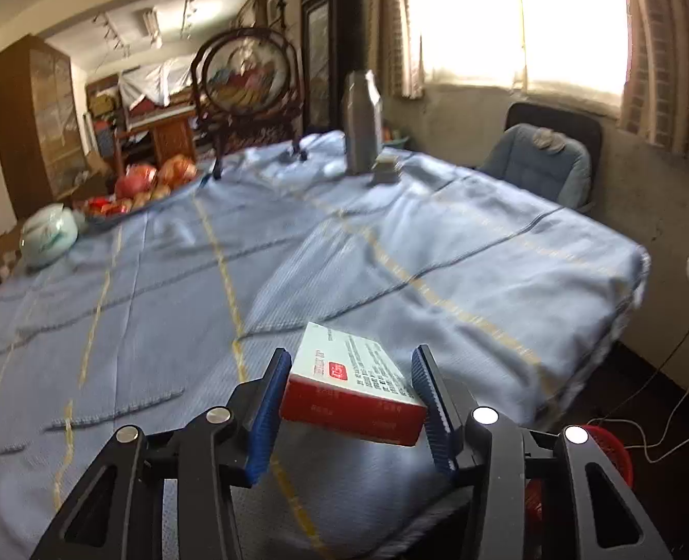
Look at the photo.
The framed round screen located at column 249, row 74 lies at roughly 597 mm from the camera.
The z-distance from the camera to the fruit tray located at column 146, row 187 is 575 mm.
Looking at the blue padded chair located at column 542, row 161 and the blue cloth located at column 403, row 254, what sits nearer the lens is the blue cloth.
The picture puts the steel flask located at column 362, row 123 at a depth of 509 mm.
The depth offset of the spot at pixel column 148, row 59 relative to the spot at pixel column 543, row 70 is 2368 mm.
The spot at pixel column 107, row 126 appears at a camera distance of 3475 mm.
The distance between the lens and the spot at pixel column 168, row 72 is 3547 mm.
